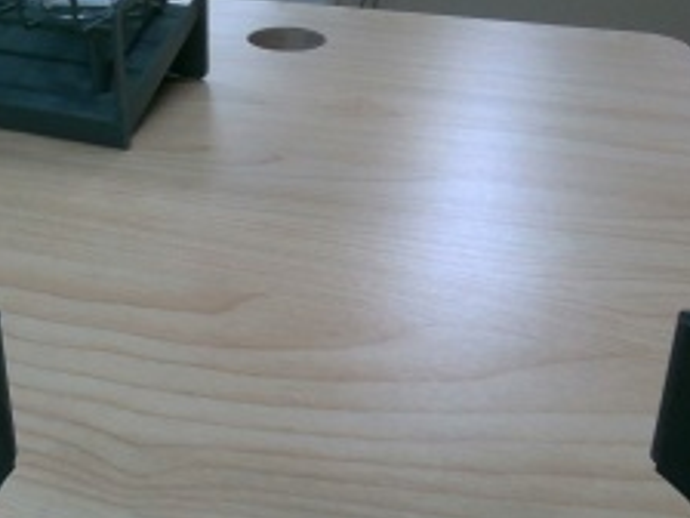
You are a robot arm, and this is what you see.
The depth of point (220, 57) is 393 millimetres.
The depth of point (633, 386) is 194 millimetres.
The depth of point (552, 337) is 208 millimetres.
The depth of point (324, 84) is 366 millimetres.
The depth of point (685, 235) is 263 millimetres.
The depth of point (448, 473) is 163 millimetres.
